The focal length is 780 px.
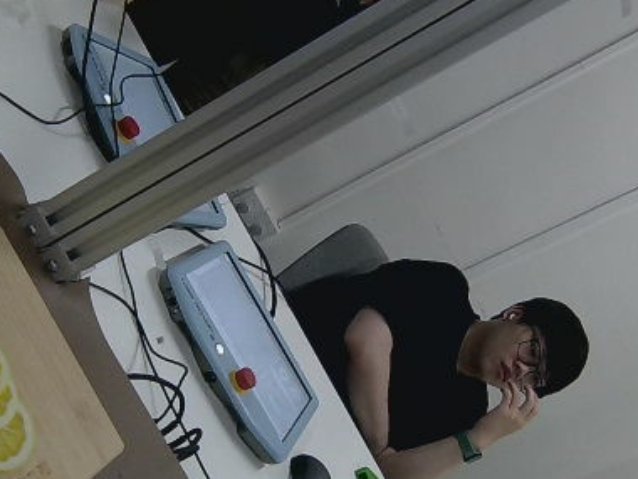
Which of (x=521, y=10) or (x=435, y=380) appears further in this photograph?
(x=435, y=380)

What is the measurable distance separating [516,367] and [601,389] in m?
1.141

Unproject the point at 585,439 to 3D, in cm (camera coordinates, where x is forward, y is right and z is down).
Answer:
(253.6, 89.0, 66.8)

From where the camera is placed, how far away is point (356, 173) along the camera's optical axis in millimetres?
2530

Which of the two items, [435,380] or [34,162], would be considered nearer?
[34,162]

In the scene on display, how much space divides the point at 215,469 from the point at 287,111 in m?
0.507

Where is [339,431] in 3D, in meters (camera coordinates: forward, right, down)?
(1.296, 0.035, 0.324)

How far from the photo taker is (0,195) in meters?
0.623

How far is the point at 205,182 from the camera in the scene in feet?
1.935

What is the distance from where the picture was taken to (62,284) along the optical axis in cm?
63.6

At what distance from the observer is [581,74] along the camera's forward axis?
7.638 feet

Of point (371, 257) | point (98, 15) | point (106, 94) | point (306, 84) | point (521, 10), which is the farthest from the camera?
point (371, 257)

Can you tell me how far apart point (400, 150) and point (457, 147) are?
0.589 ft

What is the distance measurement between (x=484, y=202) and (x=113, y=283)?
1.740 meters

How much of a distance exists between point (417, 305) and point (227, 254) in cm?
56.1

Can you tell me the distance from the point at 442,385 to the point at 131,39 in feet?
2.920

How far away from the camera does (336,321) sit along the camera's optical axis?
1.577 m

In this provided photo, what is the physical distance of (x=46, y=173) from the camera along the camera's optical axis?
0.900 metres

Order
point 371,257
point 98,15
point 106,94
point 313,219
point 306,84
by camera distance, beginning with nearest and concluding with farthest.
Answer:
point 306,84
point 106,94
point 98,15
point 371,257
point 313,219

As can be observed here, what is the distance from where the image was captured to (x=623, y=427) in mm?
2501

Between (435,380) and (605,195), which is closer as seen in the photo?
(435,380)

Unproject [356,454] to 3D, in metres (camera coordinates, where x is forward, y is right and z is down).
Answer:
(1.307, 0.065, 0.368)

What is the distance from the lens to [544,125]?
237.8 centimetres
